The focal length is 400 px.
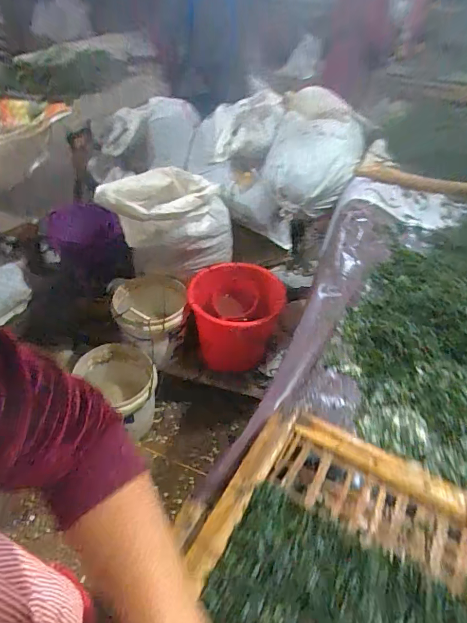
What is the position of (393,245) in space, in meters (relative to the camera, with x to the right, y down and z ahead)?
(0.434, -0.178, 1.090)

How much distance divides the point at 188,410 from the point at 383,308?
3.269 ft

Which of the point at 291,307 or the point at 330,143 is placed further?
the point at 291,307

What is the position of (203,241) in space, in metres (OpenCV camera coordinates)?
(-0.106, -0.250, 1.441)

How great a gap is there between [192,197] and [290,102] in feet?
2.195

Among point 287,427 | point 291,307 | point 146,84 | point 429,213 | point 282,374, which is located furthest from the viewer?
point 146,84

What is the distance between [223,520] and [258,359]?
42.87 inches

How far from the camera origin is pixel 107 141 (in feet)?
6.237

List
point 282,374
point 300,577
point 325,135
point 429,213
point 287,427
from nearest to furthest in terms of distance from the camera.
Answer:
point 300,577
point 287,427
point 282,374
point 429,213
point 325,135

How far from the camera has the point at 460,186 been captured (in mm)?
1229

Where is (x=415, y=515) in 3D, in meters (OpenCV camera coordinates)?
(0.218, 0.245, 0.482)

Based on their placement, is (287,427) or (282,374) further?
(282,374)

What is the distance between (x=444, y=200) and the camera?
4.017 feet

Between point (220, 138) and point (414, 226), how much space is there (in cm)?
87.9

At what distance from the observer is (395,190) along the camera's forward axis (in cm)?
123.2

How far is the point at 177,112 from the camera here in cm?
171.4

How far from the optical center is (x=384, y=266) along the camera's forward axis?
0.971 m

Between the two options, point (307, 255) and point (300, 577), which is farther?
point (307, 255)

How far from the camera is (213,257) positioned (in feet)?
4.995

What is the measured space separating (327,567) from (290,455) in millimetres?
133

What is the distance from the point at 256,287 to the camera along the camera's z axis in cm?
158.3

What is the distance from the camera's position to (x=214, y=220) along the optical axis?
1.467m

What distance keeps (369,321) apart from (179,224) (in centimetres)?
73.0
